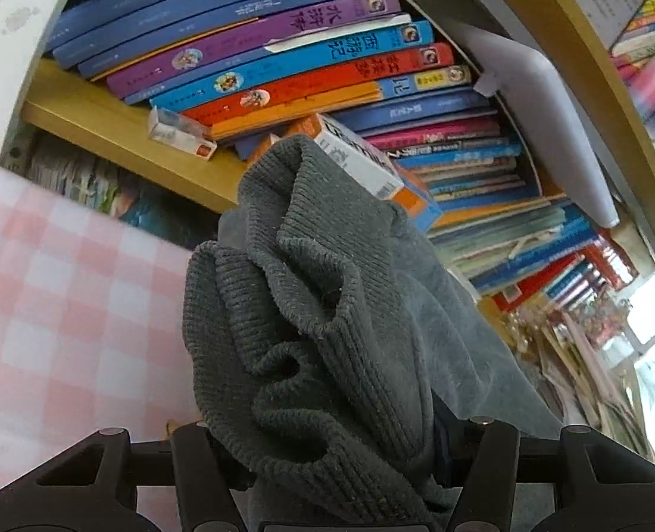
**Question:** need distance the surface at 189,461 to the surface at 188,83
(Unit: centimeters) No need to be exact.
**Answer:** 31

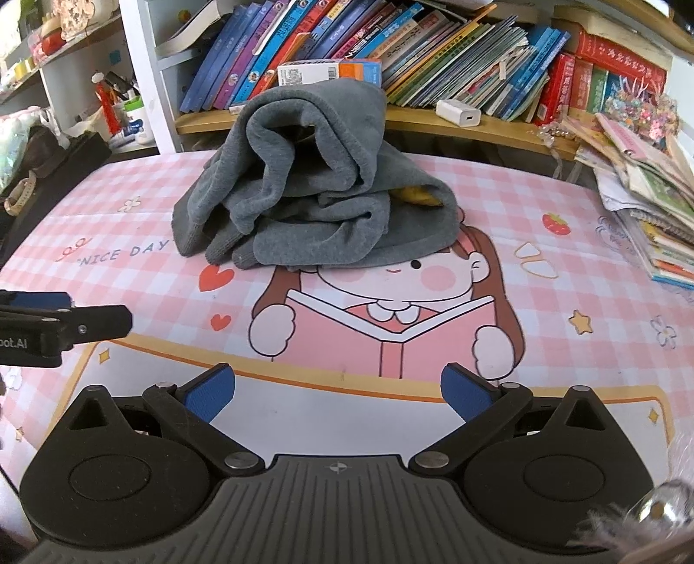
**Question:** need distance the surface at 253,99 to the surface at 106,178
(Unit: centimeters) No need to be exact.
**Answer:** 46

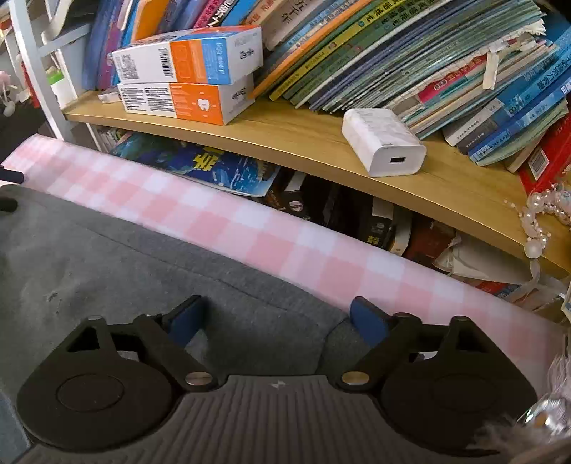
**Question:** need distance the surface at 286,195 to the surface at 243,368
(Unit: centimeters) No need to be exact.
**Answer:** 23

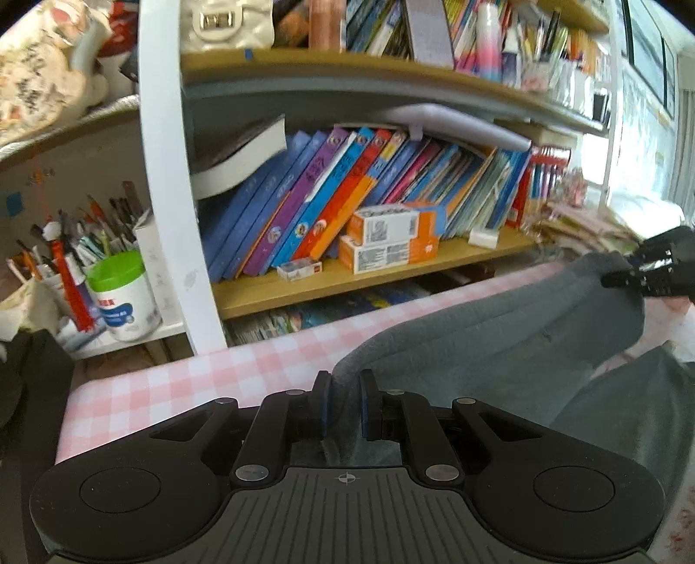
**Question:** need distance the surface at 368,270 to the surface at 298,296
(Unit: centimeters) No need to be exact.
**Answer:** 11

